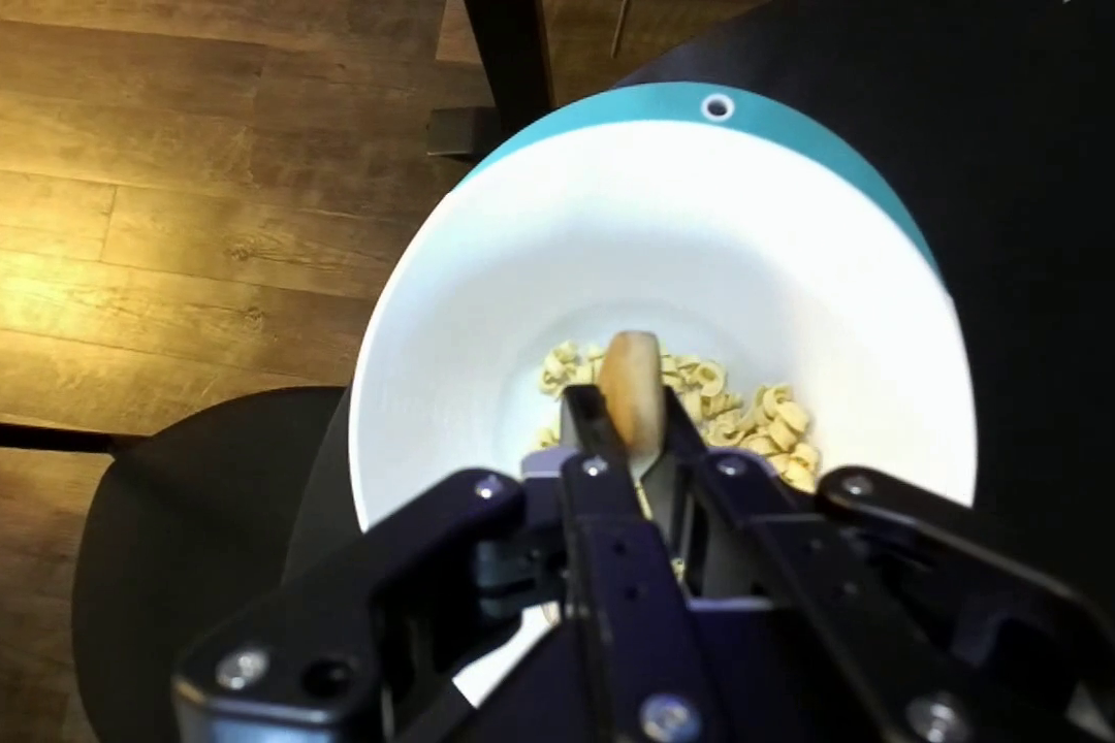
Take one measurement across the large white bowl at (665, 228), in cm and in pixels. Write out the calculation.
True size ~ 26.4 cm
Edge pixels: (368, 329), (951, 306)
Size in pixels = sqrt((951 - 368)**2 + (329 - 306)**2) = 583 px
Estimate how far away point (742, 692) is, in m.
0.083
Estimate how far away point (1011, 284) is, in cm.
48.9
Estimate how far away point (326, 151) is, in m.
1.361
